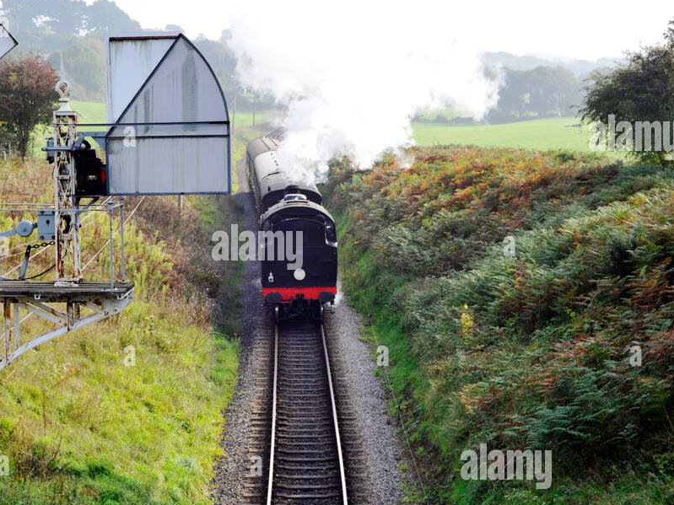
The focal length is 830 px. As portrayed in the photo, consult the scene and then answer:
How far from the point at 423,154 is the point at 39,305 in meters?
40.5

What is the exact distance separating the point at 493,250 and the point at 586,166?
23.4ft

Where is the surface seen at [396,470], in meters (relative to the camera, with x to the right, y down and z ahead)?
(1.36, 5.05, 19.12)

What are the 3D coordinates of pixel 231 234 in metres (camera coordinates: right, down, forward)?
(-5.23, -0.88, 40.69)

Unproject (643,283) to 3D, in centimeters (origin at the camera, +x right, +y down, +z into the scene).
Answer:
(665, 70, 1877)

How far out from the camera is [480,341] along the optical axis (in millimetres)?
22630

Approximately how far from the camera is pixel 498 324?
23272 millimetres

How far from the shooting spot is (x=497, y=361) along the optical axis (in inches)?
812

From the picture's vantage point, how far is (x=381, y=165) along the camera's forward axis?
48918mm

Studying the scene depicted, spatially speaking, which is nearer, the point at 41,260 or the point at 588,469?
the point at 588,469

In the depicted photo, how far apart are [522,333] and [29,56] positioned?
37.6 m

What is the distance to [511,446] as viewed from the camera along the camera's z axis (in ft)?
56.5

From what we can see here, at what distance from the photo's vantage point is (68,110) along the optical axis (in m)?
11.4

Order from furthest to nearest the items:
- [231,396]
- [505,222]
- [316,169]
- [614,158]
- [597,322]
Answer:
[316,169] → [614,158] → [505,222] → [231,396] → [597,322]

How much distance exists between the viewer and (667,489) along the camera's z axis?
44.7 feet

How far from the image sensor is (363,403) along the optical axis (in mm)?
22852

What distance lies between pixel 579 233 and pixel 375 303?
32.8 ft

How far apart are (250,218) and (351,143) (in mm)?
8212

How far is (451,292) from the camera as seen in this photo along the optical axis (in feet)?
88.6

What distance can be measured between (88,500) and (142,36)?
893 centimetres

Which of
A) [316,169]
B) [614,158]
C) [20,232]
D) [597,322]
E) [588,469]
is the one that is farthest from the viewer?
[316,169]

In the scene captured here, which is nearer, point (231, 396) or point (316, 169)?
point (231, 396)

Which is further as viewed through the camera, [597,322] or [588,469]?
[597,322]
